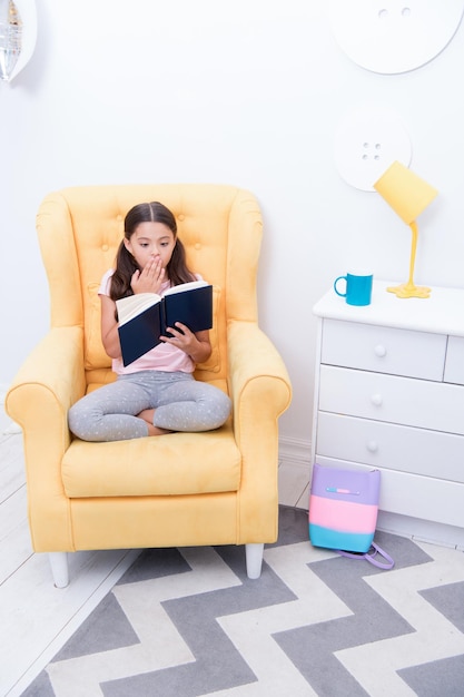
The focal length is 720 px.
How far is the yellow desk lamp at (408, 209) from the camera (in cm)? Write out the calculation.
Endpoints: (400, 163), (400, 298)
True size ≈ 37.5 cm
Apparent size = 298 - 163 = 135 px
Depth = focal length * true size / apparent size = 720 * 37.5 / 135 = 200.0 cm
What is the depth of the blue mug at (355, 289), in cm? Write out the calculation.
Endpoints: (333, 287), (372, 287)
True size ≈ 10.9 cm
Apparent size = 372 - 333 = 39 px
Depth = focal length * true size / apparent size = 720 * 10.9 / 39 = 201.2 cm
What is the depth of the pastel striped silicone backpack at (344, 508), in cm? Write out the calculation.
Endpoints: (344, 466), (344, 551)
True size ≈ 23.3 cm
Apparent size = 551 - 466 = 85 px
Depth = focal length * true size / apparent size = 720 * 23.3 / 85 = 197.4 cm
